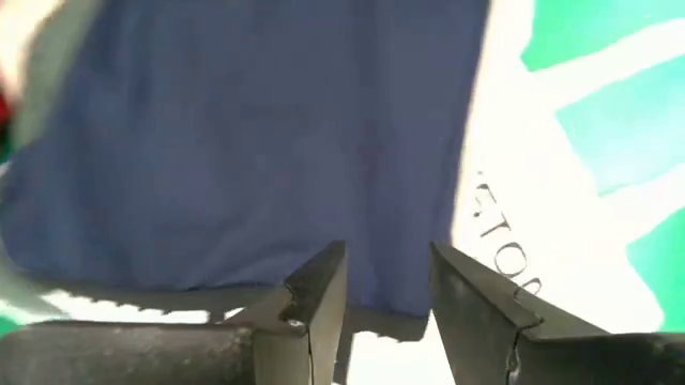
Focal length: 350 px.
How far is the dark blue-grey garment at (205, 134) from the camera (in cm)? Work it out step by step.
Physical size: about 17.2 cm
Edges: (48, 119), (457, 158)
Apparent size = sqrt((457 - 48)^2 + (158 - 119)^2) = 411 px
Depth = focal length * physical size / apparent size = 350 * 17.2 / 411 = 14.6 cm
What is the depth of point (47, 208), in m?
0.128
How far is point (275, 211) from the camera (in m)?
0.152
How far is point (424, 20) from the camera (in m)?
0.178
